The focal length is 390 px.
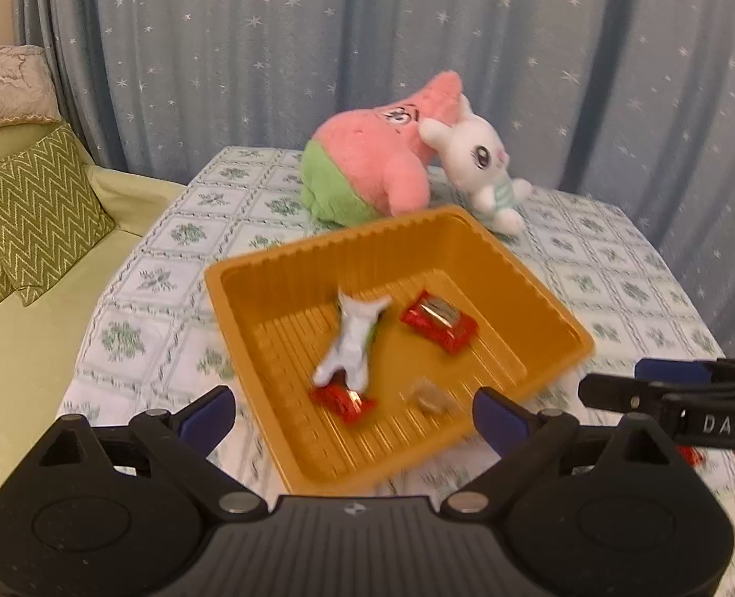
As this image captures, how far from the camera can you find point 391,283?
40.4cm

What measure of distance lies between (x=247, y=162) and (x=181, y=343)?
0.39 metres

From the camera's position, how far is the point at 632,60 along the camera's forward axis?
0.51 meters

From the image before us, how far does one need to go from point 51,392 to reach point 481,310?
795mm

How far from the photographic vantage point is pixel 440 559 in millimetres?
47

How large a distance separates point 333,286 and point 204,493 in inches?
12.30

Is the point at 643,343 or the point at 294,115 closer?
the point at 643,343

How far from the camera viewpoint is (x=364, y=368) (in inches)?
11.90

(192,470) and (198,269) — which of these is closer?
(192,470)

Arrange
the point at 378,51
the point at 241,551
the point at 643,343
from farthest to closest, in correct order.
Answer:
the point at 378,51, the point at 643,343, the point at 241,551

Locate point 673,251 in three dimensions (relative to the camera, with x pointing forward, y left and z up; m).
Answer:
(0.721, -0.737, 0.110)

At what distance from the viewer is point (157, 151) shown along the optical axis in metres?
0.99

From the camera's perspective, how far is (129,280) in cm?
36.7

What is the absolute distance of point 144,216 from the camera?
36.09 inches

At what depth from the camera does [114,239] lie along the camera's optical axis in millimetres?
926

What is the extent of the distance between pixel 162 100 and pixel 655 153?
1.20m

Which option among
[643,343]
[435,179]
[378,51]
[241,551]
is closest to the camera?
[241,551]

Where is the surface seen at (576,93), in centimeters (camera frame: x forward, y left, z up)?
(53.0, -36.0, 34.9)

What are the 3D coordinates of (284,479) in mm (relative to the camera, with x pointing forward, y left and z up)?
(197, 46, -101)

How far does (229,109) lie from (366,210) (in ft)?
1.99

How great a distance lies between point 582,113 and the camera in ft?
2.06

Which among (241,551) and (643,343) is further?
(643,343)

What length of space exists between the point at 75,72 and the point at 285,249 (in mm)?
1100
